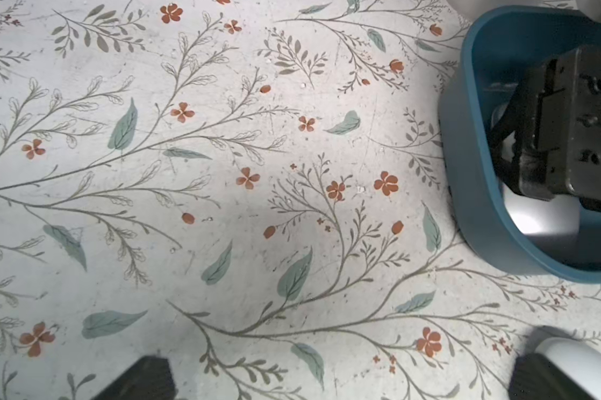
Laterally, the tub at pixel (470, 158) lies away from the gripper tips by 3.1 inches right.
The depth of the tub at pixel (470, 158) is 8.3 inches.
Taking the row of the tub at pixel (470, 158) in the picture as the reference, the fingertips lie below it.
